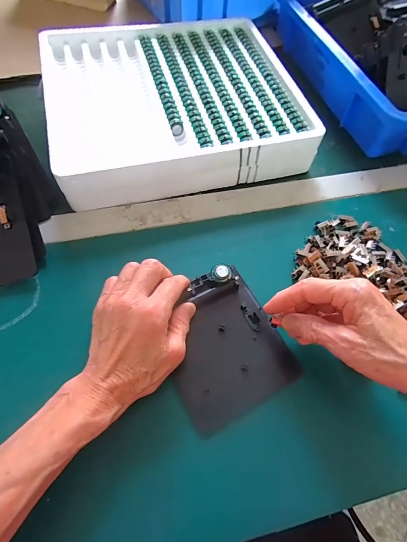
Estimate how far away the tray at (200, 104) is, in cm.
42.1
